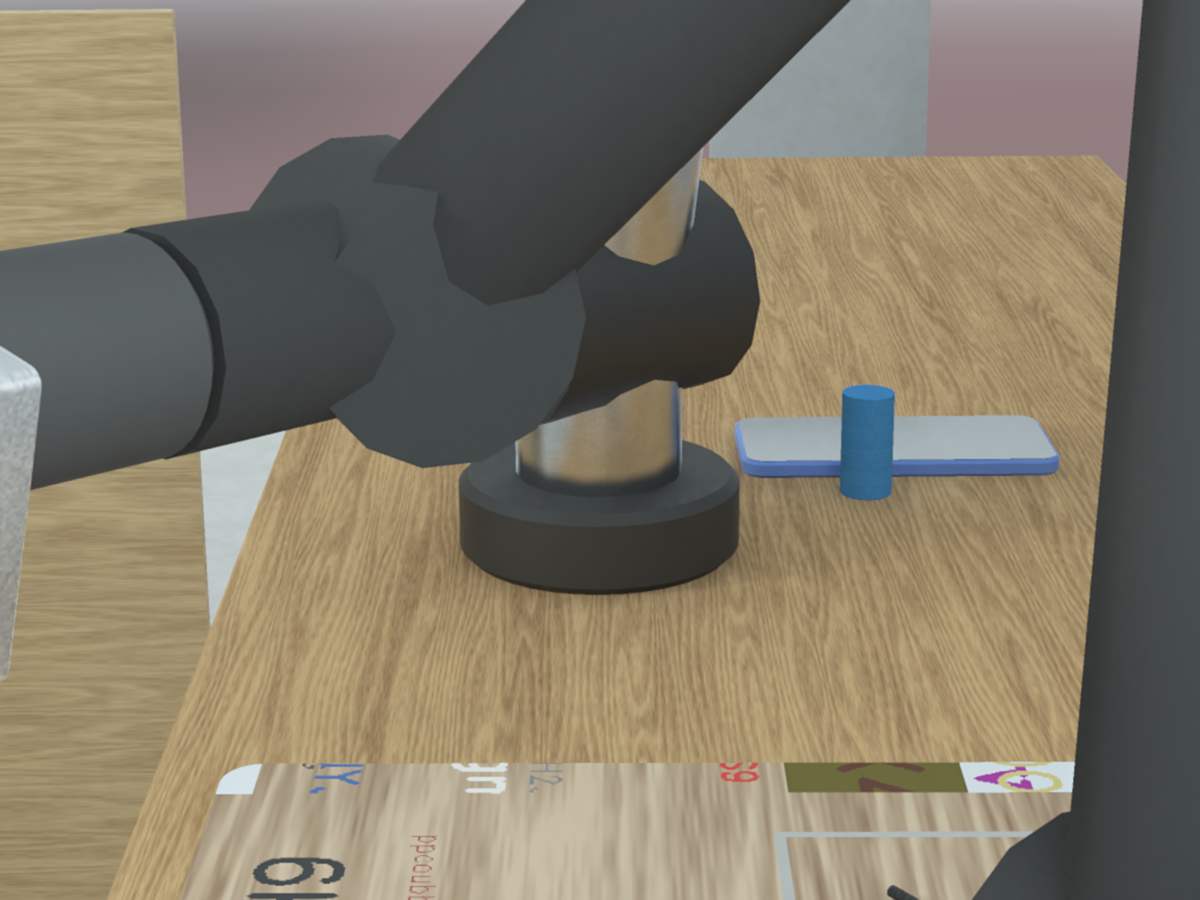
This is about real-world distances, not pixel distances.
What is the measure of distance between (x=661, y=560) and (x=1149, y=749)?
0.56 metres

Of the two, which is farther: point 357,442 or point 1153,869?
point 357,442

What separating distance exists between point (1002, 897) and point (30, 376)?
0.22 m

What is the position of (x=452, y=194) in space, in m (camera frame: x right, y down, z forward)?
(-0.029, -0.051, 0.484)

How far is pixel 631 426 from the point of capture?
999 millimetres

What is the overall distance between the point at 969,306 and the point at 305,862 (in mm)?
761

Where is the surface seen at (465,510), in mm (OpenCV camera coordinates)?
(-56, 25, 1021)

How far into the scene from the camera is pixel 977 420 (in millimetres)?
1193

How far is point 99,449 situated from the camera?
1.457 ft

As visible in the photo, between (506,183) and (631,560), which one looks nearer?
(506,183)

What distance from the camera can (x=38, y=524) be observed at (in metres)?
1.68

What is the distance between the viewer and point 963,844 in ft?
2.57

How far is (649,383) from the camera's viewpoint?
39.27 inches

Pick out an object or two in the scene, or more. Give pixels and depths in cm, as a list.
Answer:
- phone (911, 446): 115.5 cm

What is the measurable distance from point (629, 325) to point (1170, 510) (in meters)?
0.55

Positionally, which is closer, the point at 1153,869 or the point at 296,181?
the point at 1153,869

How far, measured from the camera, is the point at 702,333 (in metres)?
1.00

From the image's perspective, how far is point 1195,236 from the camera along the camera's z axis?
0.41m
